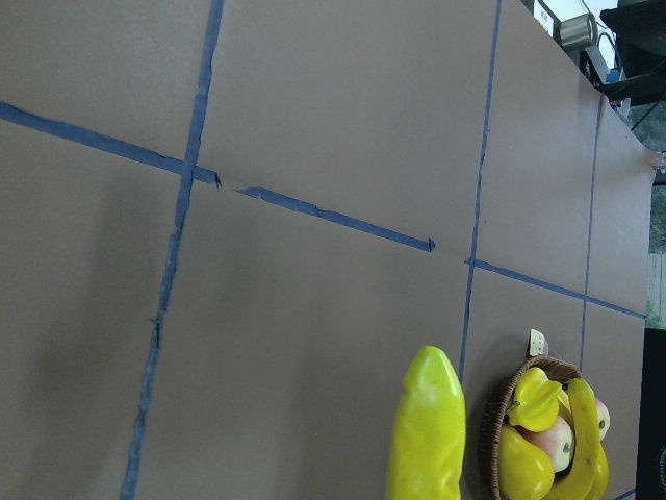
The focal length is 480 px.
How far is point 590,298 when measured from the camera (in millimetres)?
900

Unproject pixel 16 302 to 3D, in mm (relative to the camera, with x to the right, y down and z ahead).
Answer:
(-181, 28, 275)

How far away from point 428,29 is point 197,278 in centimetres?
39.2

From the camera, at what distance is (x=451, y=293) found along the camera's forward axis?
0.579m

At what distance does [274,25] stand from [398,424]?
0.332m

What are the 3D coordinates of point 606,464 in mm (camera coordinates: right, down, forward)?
(369, 286, 651)

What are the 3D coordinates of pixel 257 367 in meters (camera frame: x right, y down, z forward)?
(-0.061, 0.092, 0.389)

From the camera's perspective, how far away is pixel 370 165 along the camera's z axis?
1.580 ft

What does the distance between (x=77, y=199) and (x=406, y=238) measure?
0.326 meters

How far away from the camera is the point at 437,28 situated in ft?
1.836

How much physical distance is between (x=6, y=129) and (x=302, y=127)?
22.0 cm

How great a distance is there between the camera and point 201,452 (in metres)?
0.355

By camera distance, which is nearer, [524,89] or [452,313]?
[452,313]

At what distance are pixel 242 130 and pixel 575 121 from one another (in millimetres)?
700

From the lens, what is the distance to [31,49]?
280mm

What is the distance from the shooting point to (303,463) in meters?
0.422

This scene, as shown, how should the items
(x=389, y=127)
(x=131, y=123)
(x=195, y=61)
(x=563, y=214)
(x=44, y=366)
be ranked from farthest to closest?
(x=563, y=214)
(x=389, y=127)
(x=195, y=61)
(x=131, y=123)
(x=44, y=366)

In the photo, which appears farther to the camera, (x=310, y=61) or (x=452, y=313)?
(x=452, y=313)

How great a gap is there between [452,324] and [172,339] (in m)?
0.353

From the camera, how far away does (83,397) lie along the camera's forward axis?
11.79 inches

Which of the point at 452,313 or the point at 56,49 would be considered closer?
the point at 56,49

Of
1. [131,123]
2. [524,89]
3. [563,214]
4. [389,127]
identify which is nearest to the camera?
[131,123]

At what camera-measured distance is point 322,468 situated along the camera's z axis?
437 millimetres
